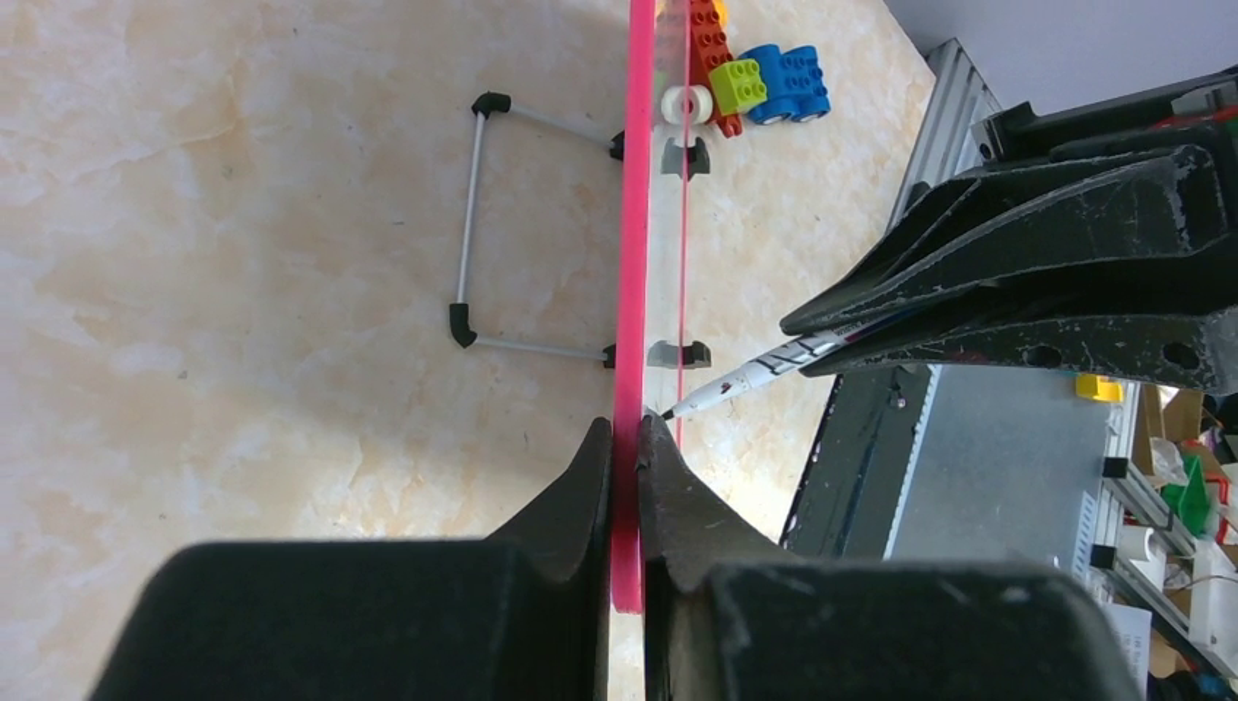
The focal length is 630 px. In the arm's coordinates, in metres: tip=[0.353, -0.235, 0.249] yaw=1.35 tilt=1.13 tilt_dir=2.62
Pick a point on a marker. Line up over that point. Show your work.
Marker: at (802, 351)
Going straight down, the gripper lands at: (407, 447)
Gap right in the picture ≈ 0.086 m
Gap up in the picture ≈ 0.031 m
Picture right, in the arm's axes = (cos(yaw), sin(yaw)) = (cos(1.35), sin(1.35)) = (0.219, 0.976)
Picture up, in the arm's axes = (-sin(yaw), cos(yaw)) = (-0.976, 0.219)
Move = gap right × picture right + gap up × picture up = 0.086 × (0.219, 0.976) + 0.031 × (-0.976, 0.219) = (-0.011, 0.091) m
Target = tip + move = (0.353, -0.235) + (-0.011, 0.091) = (0.342, -0.144) m
Length of the move = √((-0.011)² + 0.091²) = 0.092 m
Already lined up (within 0.02 m)? 0.092 ≥ 0.02, so no
